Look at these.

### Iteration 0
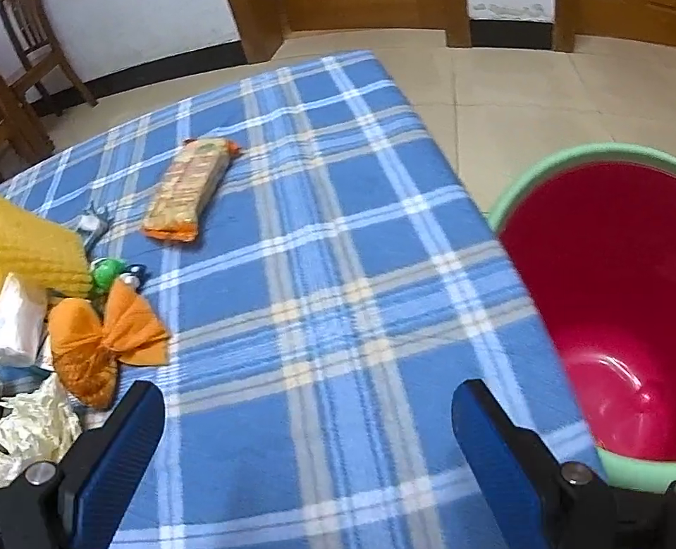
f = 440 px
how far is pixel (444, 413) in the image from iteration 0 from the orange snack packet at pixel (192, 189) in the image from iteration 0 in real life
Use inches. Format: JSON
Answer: {"answer_in": 8.2}

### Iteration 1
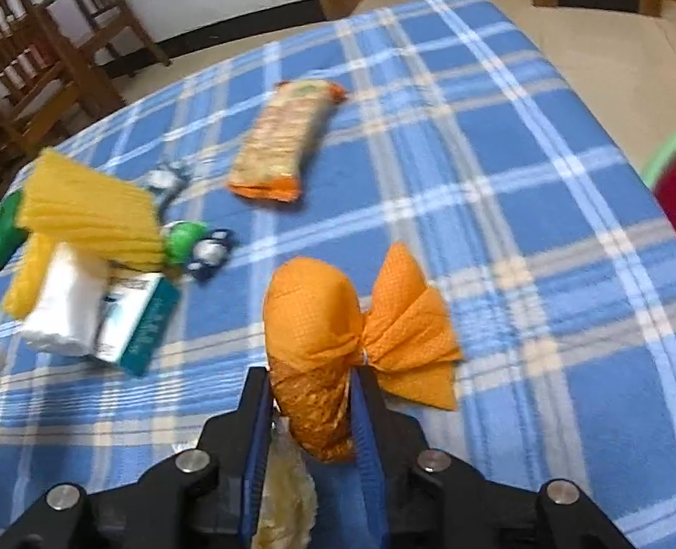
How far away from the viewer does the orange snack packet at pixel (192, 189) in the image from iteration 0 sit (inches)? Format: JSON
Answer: {"answer_in": 10.7}
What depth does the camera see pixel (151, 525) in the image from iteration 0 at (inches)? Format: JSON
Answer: {"answer_in": 6.2}

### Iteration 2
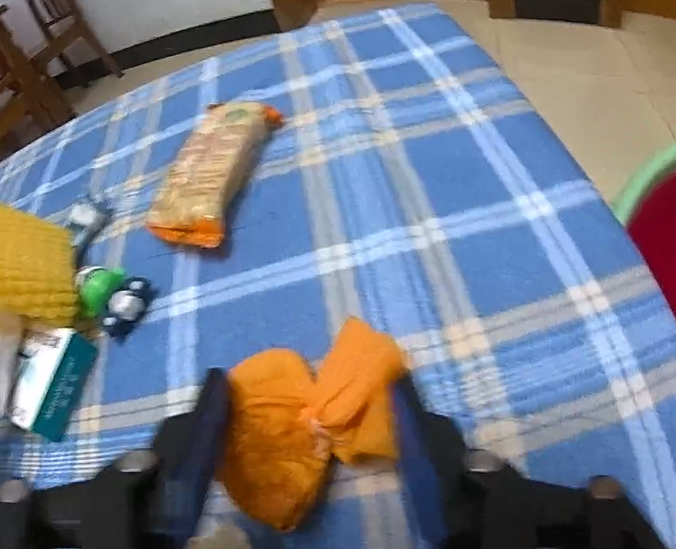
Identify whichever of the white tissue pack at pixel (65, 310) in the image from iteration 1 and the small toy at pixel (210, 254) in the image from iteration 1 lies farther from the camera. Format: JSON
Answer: {"answer": "small toy"}
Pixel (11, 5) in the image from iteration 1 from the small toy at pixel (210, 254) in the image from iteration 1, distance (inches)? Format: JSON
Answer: {"answer_in": 62.7}
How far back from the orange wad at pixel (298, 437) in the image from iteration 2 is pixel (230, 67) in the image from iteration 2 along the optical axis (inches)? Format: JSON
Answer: {"answer_in": 8.0}
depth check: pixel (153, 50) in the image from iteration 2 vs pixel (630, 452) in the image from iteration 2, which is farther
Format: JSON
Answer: {"answer": "pixel (153, 50) in the image from iteration 2"}
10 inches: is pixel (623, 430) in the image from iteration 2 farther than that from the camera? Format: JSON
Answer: {"answer": false}
